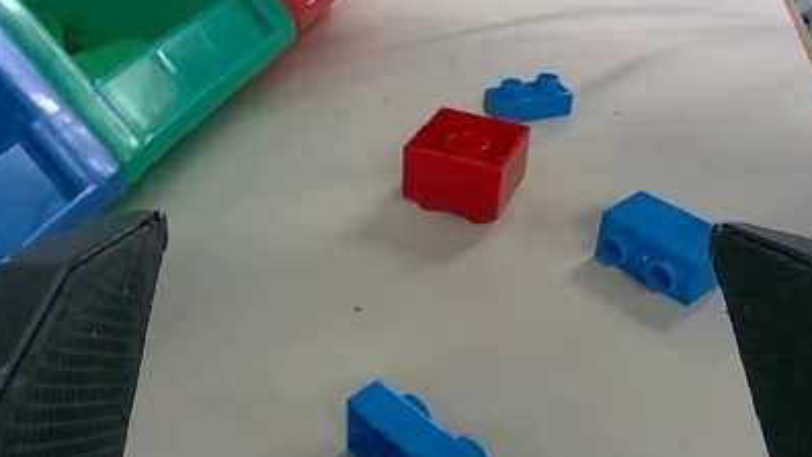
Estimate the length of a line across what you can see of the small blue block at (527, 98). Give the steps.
True span ~ 3.4 cm
Opposite edges: (484, 104), (571, 93)
Span in the image = sqrt((571 - 484)**2 + (104 - 93)**2) = 88 px
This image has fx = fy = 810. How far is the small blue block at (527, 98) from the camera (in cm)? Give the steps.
Depth = focal length * true span / span in the image = 810 * 3.4 / 88 = 31.3 cm
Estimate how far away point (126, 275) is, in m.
0.087
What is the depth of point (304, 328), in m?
0.211
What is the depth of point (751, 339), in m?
0.093
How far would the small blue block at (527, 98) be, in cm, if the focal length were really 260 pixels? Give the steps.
Depth = focal length * true span / span in the image = 260 * 3.4 / 88 = 10.0 cm
